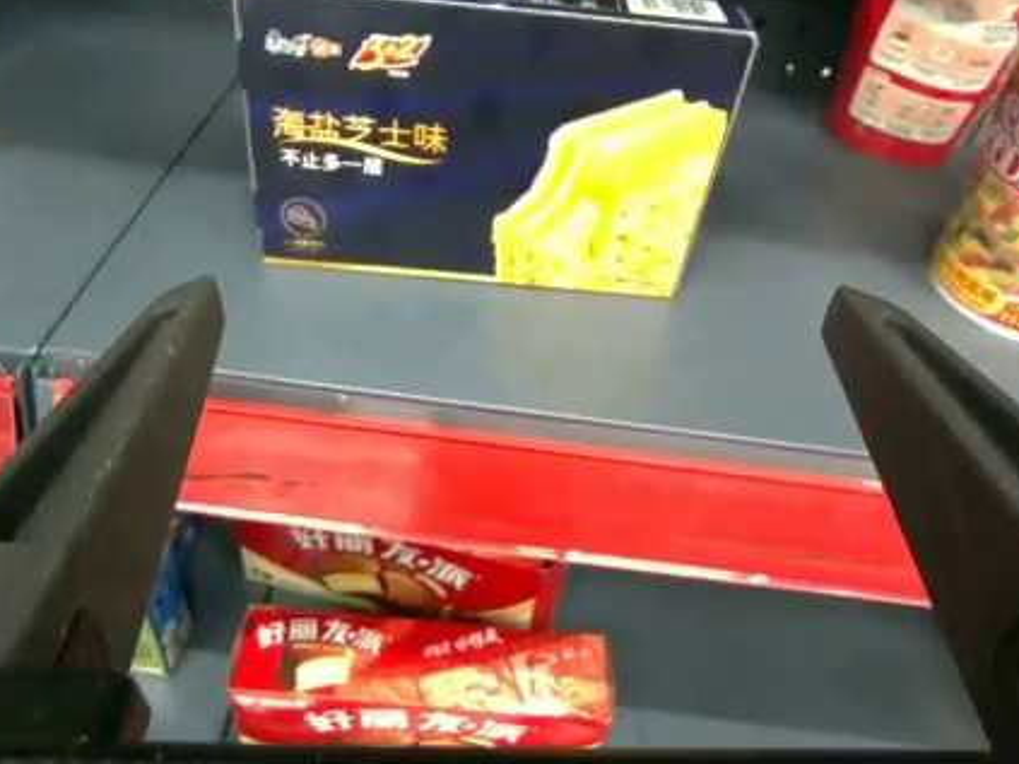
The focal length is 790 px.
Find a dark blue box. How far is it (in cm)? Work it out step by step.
Location: (490, 126)
Endpoints: (247, 105), (722, 150)
Apparent size = sqrt((722 - 247)^2 + (150 - 105)^2) = 477 px
True size ≈ 15.5 cm
Depth = focal length * true size / apparent size = 790 * 15.5 / 477 = 25.7 cm
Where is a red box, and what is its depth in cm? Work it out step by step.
Location: (417, 680)
Endpoints: (230, 674), (610, 678)
Apparent size = sqrt((610 - 230)^2 + (678 - 674)^2) = 380 px
True size ≈ 23.8 cm
Depth = focal length * true size / apparent size = 790 * 23.8 / 380 = 49.5 cm
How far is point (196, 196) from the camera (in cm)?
32.5
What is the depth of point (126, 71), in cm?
40.6
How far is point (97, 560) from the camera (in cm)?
8.0
